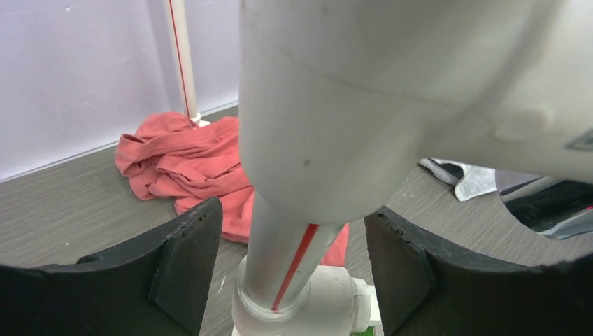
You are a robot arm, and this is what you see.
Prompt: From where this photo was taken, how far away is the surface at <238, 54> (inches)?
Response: 24.1 in.

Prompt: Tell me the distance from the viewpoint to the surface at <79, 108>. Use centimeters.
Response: 49.0 cm.

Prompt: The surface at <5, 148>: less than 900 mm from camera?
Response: Yes.

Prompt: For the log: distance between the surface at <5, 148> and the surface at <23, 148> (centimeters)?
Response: 2.0 cm.

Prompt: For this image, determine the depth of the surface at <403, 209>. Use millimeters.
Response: 574 mm.

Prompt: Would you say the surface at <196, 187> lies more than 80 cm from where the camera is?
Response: No.

